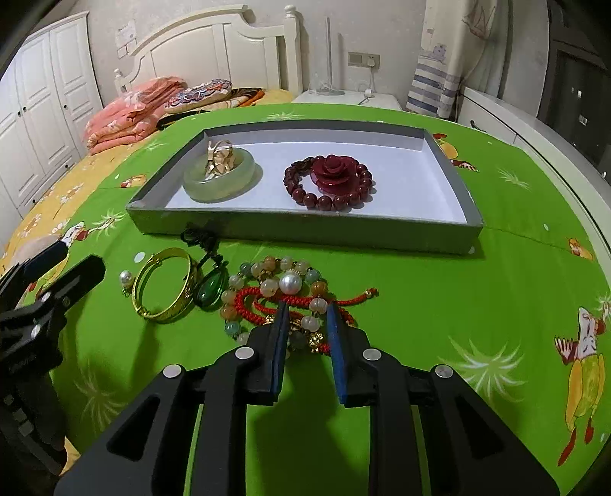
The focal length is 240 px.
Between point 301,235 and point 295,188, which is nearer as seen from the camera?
point 301,235

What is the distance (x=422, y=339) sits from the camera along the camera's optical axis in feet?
0.387

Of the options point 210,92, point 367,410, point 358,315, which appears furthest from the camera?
point 210,92

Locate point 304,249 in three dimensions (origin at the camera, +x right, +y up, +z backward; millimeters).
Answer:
(-2, 2, -165)

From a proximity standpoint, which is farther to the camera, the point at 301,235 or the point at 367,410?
the point at 301,235

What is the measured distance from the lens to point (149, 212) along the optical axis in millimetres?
163

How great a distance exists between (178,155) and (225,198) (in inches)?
3.96

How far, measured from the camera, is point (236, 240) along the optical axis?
173mm

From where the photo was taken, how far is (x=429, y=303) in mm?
132

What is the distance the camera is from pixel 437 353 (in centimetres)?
11.1

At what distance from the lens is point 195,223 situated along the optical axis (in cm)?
16.5

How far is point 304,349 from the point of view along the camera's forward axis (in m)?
0.121

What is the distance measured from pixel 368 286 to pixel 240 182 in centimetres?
14.7

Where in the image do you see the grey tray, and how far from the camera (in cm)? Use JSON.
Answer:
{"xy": [306, 232], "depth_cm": 15.7}

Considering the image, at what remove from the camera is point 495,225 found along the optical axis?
0.559ft

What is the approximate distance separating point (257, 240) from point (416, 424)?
0.525 ft

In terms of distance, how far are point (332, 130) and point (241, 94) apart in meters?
1.074

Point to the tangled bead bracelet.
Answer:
[283,293]

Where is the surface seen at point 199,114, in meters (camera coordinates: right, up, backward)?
(-0.257, 0.327, -0.447)
